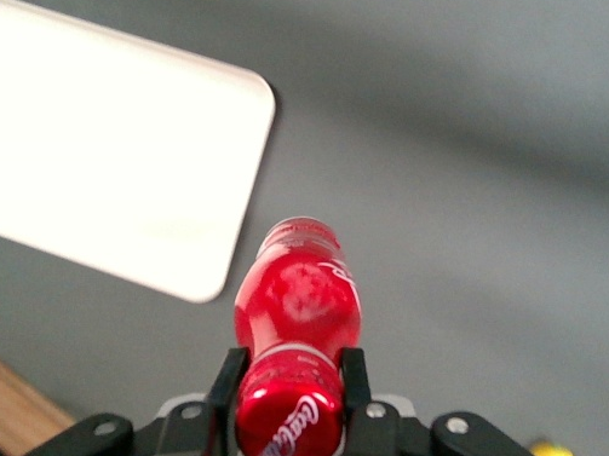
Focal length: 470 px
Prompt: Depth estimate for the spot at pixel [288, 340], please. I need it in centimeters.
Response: approx. 14.6 centimeters

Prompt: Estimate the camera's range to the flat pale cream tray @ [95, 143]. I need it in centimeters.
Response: approx. 53.7 centimeters

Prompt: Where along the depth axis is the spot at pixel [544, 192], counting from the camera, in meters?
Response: approx. 0.495 meters

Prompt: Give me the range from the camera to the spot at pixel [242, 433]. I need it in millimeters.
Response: approx. 110 millimeters

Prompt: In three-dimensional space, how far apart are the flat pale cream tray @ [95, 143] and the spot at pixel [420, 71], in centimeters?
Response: approx. 37.5 centimeters

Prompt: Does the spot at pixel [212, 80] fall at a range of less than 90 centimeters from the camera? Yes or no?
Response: yes

